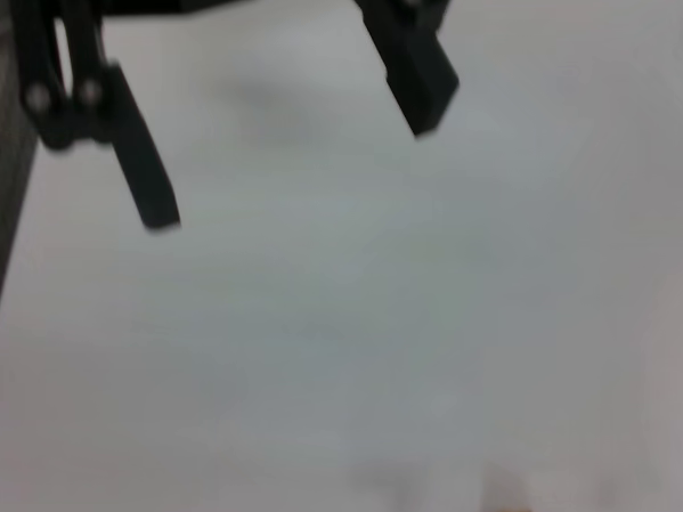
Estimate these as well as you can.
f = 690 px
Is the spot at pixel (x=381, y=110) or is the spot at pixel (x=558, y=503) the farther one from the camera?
The spot at pixel (x=381, y=110)
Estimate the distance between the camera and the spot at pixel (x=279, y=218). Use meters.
Approx. 0.266 m
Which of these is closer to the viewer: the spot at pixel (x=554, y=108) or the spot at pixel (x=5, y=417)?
The spot at pixel (x=5, y=417)
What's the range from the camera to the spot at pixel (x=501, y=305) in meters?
Approx. 0.254 m
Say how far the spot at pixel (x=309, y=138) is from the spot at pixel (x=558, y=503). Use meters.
Approx. 0.162 m
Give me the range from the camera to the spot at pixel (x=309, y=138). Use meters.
Approx. 0.280 m
